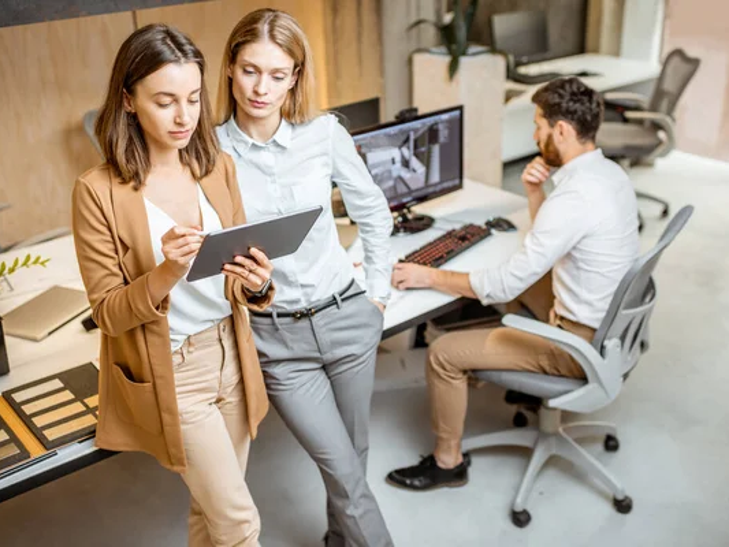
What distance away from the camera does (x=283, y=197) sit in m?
1.96

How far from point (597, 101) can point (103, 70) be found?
275 cm

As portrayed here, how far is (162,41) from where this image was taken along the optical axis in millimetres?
1603

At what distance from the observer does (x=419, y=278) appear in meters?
2.64

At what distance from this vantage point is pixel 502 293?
256 centimetres

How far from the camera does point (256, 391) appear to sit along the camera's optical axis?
1924mm

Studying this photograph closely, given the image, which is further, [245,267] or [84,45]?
[84,45]

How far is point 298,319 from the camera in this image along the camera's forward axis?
200cm

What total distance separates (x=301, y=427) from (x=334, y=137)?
27.6 inches

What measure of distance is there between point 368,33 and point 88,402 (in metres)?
2.47

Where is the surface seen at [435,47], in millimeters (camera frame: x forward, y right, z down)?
(4135, 343, -1093)

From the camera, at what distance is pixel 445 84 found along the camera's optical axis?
3.99 m

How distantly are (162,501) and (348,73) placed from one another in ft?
7.19

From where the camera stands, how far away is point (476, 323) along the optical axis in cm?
306

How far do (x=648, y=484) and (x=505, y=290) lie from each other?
838mm

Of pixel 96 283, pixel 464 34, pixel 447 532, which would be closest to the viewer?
pixel 96 283

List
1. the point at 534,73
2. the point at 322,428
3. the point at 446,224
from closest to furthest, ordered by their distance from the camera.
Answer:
the point at 322,428 < the point at 446,224 < the point at 534,73

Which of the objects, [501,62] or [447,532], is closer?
[447,532]

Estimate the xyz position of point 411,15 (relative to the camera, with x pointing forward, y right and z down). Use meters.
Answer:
(4.01, 0.22, -1.21)

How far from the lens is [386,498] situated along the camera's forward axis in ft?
9.05

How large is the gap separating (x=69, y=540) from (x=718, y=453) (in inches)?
84.2

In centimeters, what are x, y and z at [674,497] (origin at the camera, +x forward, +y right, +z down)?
(271, 98, 71)

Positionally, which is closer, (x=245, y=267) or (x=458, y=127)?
(x=245, y=267)
